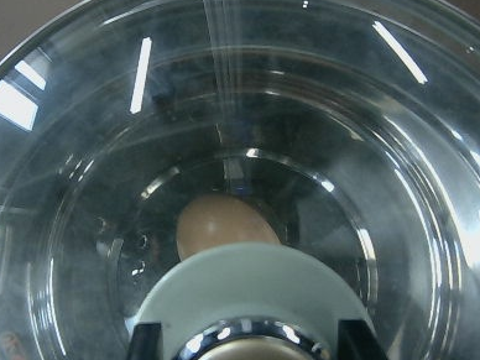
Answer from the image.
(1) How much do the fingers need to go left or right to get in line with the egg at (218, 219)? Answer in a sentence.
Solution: The lateral move that lines the hand up with the egg at (218, 219) is 0.7 cm left.
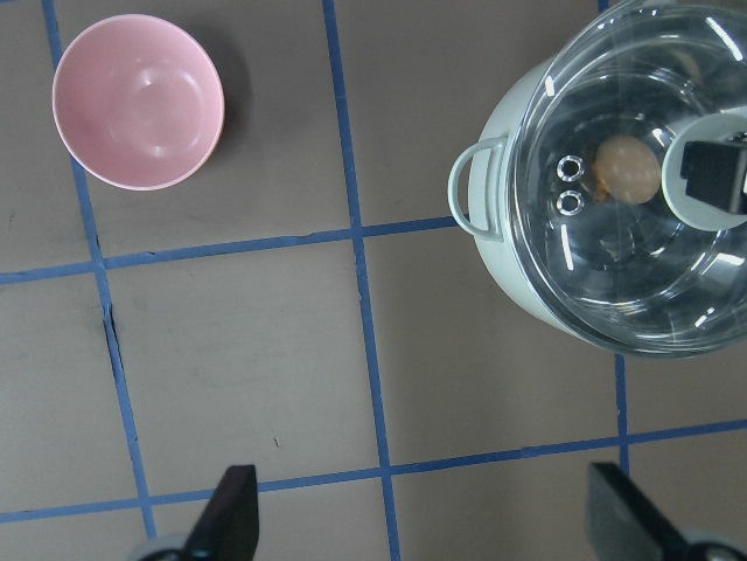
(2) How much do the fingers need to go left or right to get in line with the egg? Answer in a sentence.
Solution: The lateral move that lines the hand up with the egg is 18.2 cm right.
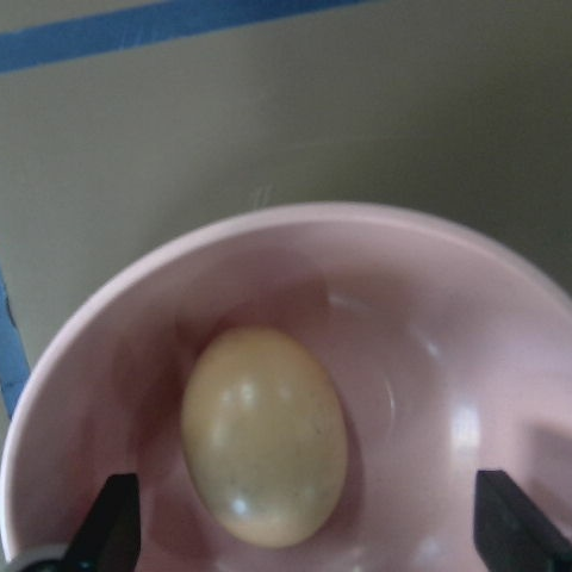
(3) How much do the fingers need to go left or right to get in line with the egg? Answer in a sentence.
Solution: The lateral move that lines the hand up with the egg is 1.2 cm left.
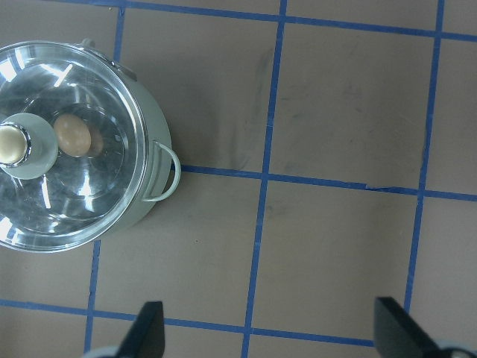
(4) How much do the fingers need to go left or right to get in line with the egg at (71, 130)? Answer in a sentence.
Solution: The lateral move that lines the hand up with the egg at (71, 130) is 23.1 cm left.
